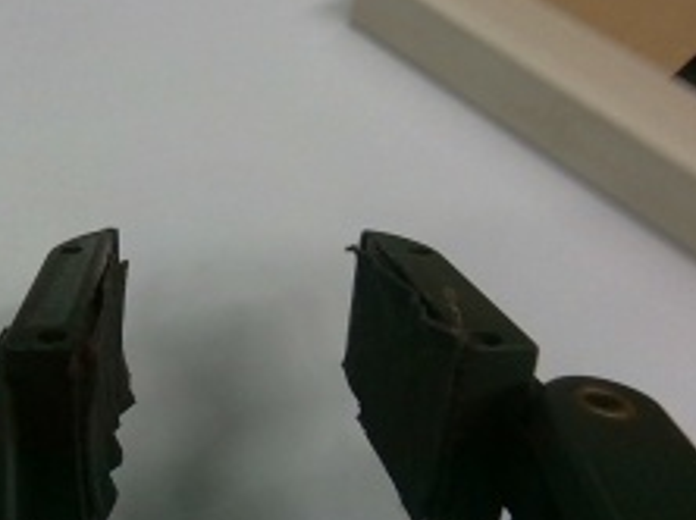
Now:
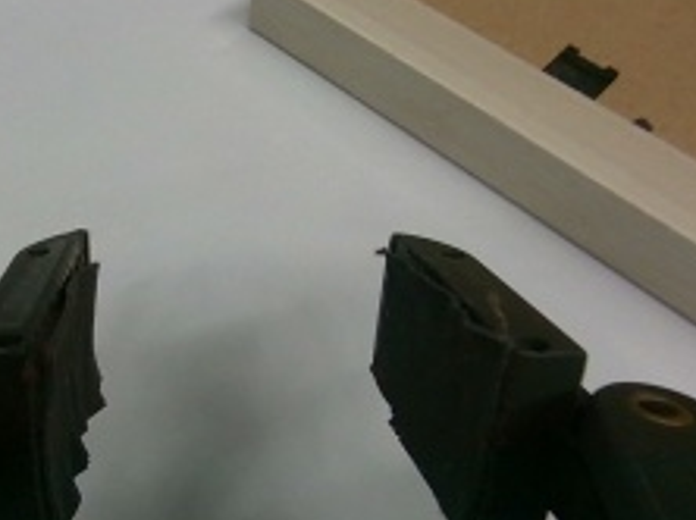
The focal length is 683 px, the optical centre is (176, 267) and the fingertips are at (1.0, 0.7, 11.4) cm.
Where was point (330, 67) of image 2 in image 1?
[441, 68]
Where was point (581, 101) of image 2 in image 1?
out of view
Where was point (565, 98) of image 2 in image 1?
out of view
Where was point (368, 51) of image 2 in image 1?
[482, 52]
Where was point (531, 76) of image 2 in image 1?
[658, 84]
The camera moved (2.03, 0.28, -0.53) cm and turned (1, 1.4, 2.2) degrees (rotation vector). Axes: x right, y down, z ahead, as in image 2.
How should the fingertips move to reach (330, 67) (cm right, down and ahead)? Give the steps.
In image 1: (441, 68)
Lens distortion: small
Corrected for the turn = (441, 68) rotated by (-1, -1.4, -2.2) degrees = (413, 73)
Disparity in x = 413 - 330 = 83 px
Pixels from centre = 413 - 176 = 237 px
Depth = (focal length · move right - pixels from centre · move ahead) / disparity = (683 · 2.03 - 237 · (-0.53)) / 83 = (1386.49 - (-125.61)) / 83 = 1512.1 / 83 = 18.2 cm
Right of the camera = (x - centre x) · depth / focal length = (330 - 176) · 18.2 / 683 = 4.1 cm
Down from the camera = (y - centre y) · depth / focal length = (67 - 267) · 18.2 / 683 = -5.3 cm
Offset = (right, down, depth) - fingertips = (4.1, -5.3, 18.2) - (1.0, 0.7, 11.4) = (3.1, -6.0, 6.8) cm
If I closed now, would that point be between the fingertips? no
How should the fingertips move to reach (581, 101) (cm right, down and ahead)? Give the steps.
In image 1: out of view, so can't triangulate
Estimated depth ≈ 16.6 cm
Right of the camera ≈ 10.0 cm
Down from the camera ≈ -4.1 cm
Offset = (right, down, depth) - fingertips = (10.0, -4.1, 16.6) - (1.0, 0.7, 11.4) = (9.0, -4.8, 5.2) cm
If I closed now, would that point be between the fingertips? no
